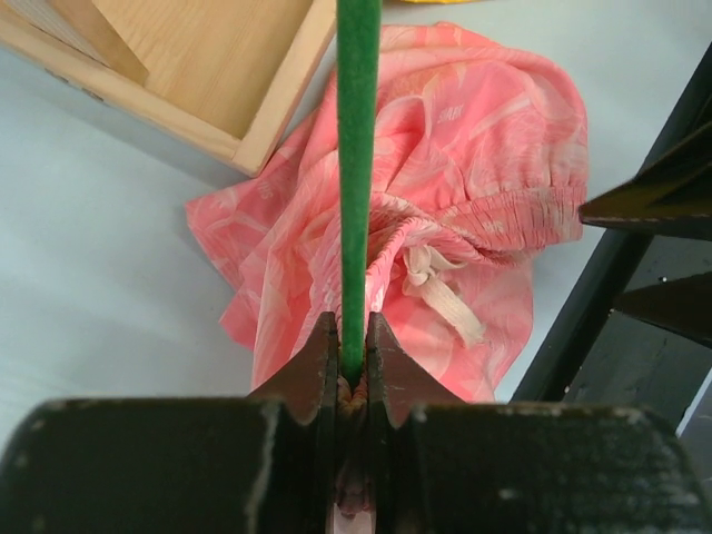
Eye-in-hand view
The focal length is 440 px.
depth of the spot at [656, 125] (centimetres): 37
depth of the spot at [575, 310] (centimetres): 37
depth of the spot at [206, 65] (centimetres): 29
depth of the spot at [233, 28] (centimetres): 29
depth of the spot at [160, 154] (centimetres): 29
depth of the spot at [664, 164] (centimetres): 22
